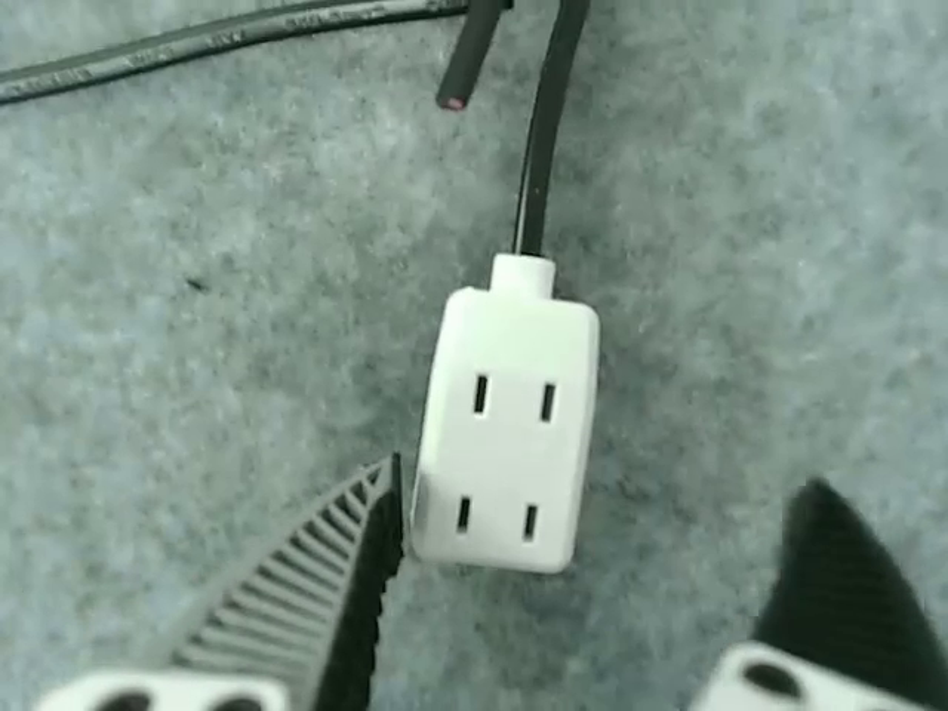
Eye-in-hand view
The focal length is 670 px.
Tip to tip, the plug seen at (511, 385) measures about 57 millimeters.
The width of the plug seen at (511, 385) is 30 millimeters.
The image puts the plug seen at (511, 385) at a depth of 119 millimeters.
